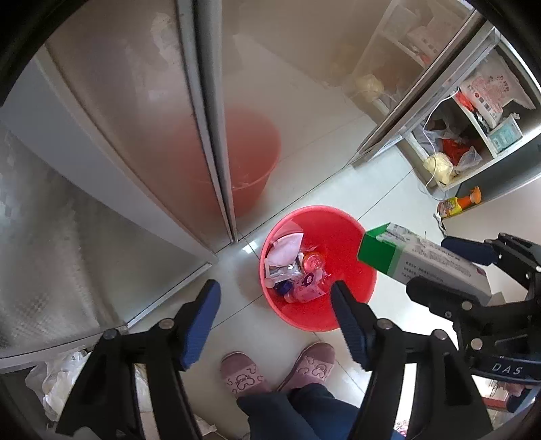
Depth ordering question: point (442, 207) in front of point (169, 342) relative to the camera?
no
Which one is more distant from the lens: point (306, 212) or point (161, 198)? Reply in plain English.
Point (306, 212) is further away.
Point (257, 253) is how far from the camera? Use cm. Reply in plain English.
About 55.2 cm from the camera.
